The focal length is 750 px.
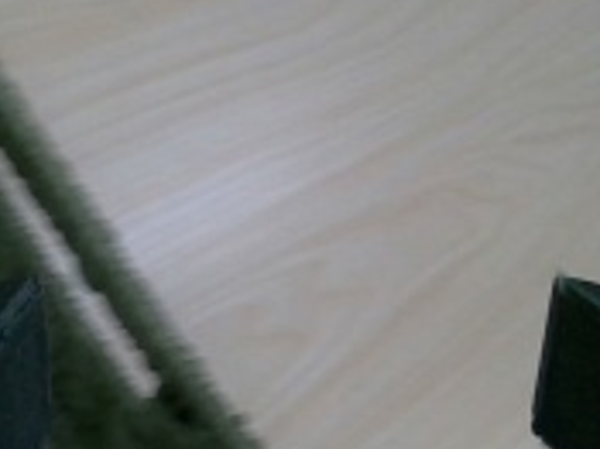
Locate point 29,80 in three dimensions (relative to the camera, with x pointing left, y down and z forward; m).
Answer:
(0.116, -0.061, 0.312)

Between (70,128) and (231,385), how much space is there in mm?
127

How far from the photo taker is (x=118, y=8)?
1.149 ft

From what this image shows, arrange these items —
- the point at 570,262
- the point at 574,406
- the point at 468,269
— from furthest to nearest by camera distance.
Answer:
the point at 570,262
the point at 468,269
the point at 574,406

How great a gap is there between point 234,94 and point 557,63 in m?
0.216

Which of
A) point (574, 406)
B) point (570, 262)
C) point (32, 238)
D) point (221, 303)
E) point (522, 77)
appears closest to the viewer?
point (574, 406)

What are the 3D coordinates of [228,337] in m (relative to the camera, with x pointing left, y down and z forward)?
(0.029, 0.044, 0.289)

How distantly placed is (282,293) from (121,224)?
72mm

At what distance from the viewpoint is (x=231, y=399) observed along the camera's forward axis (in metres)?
0.276

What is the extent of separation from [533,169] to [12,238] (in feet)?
0.920

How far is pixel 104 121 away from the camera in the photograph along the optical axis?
0.316 metres

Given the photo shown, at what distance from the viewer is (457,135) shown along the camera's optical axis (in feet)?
1.303

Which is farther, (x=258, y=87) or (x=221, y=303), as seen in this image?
(x=258, y=87)

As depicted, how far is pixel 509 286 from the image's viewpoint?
1.179ft

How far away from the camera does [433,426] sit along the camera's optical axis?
30.5 cm

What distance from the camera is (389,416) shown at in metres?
0.299

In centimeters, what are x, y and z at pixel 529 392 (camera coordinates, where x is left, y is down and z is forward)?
(-10.0, 7.4, 33.3)

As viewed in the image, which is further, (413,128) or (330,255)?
(413,128)

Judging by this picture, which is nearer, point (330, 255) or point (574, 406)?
point (574, 406)

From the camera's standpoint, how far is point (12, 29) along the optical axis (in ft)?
1.054

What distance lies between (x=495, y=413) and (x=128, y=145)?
193 millimetres

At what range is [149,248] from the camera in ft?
0.966

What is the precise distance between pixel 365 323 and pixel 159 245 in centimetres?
9.2
